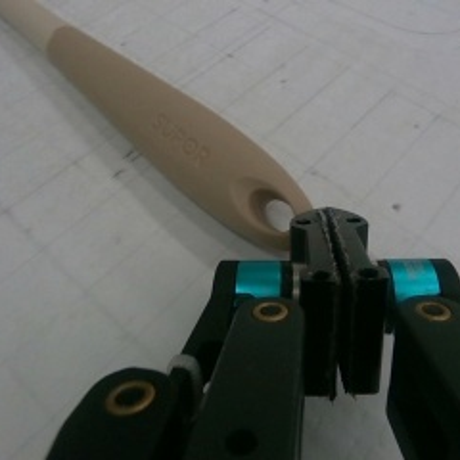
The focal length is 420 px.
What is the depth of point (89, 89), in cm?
13.9
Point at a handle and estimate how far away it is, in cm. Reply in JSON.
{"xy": [215, 163], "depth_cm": 10.0}
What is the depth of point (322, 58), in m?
0.161
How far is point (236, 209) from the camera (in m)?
0.097
